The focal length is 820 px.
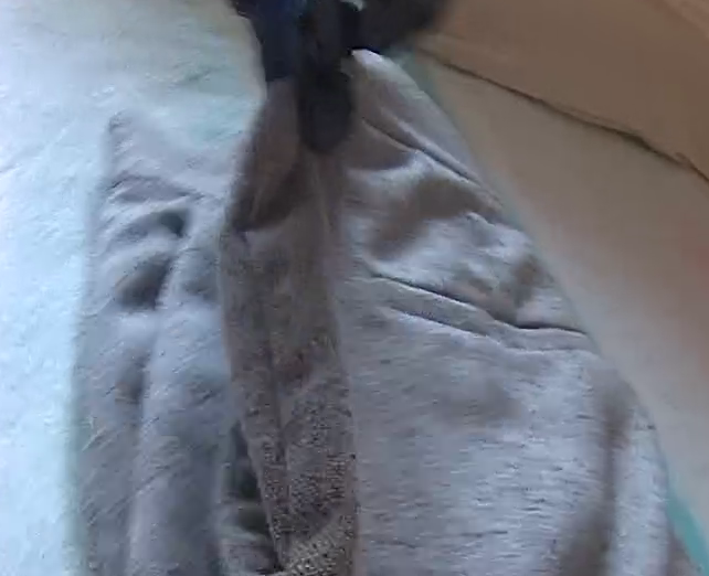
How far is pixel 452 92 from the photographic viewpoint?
0.495m

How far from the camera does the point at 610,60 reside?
0.638 meters

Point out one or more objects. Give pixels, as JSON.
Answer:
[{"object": "pants", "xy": [435, 377]}]

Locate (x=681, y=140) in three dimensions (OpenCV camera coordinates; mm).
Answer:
(273, -133, 651)

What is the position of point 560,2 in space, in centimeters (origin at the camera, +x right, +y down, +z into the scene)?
(15.9, -23.0, 60.9)

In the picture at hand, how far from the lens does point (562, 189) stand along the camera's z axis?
18.11 inches

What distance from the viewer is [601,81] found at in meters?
0.639

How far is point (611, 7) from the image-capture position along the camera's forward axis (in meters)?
0.626

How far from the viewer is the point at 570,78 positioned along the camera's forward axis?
2.015 feet

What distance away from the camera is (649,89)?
0.657m

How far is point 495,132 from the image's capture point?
0.474 m
